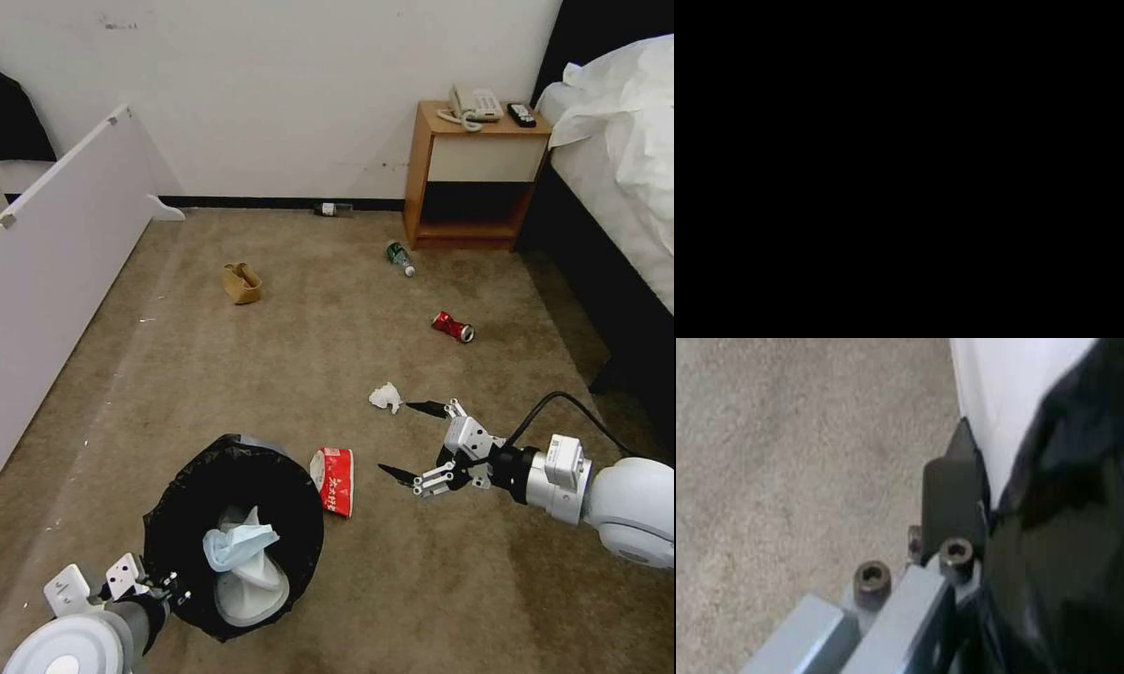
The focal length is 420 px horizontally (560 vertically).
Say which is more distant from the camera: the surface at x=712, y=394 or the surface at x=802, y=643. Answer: the surface at x=712, y=394
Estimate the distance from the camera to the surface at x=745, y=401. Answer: 29.2cm
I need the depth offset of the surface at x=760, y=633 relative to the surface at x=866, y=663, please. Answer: 24.0cm
